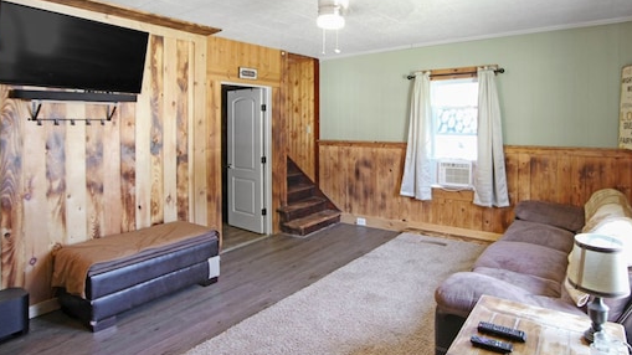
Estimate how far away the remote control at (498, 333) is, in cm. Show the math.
Edges: (477, 325), (526, 338)
Actual span across the view ≈ 21.2 cm
Span in pixels = sqrt((526 - 477)^2 + (338 - 325)^2) = 51 px
Focal length ≈ 370 px
Depth = focal length * actual span / span in pixels = 370 * 21.2 / 51 = 153.8 cm
